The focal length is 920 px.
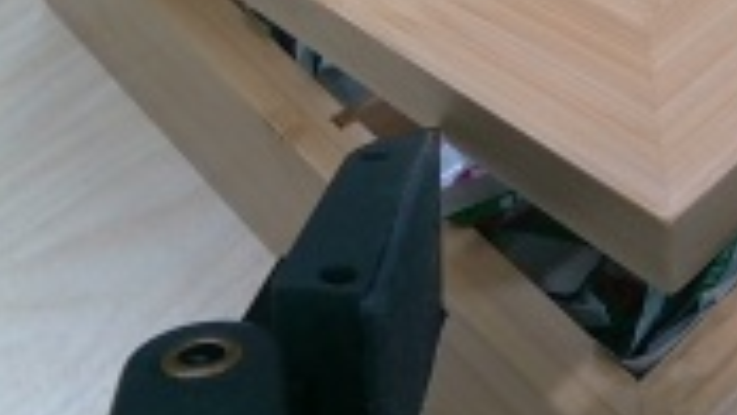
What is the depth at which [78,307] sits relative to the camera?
23.7cm

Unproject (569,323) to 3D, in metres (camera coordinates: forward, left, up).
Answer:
(0.136, -0.030, -0.018)

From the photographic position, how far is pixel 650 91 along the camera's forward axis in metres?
0.092

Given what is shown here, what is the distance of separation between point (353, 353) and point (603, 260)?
0.081 m

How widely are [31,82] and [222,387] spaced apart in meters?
0.230

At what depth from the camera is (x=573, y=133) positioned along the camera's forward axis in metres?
0.091

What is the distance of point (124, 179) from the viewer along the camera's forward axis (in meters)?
0.256

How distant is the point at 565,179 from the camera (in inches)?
3.62

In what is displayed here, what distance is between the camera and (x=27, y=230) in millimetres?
251

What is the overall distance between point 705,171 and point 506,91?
0.023 m

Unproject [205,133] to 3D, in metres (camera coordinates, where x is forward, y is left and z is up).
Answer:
(0.218, 0.035, 0.017)

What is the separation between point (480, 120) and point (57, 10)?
0.216 metres

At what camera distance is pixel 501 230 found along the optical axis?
0.150m

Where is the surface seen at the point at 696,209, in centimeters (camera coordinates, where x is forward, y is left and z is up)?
(8.4, -3.1, 0.0)

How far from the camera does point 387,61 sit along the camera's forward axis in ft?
0.373

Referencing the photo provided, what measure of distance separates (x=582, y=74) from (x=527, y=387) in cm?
5.8

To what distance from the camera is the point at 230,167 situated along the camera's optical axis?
0.708ft
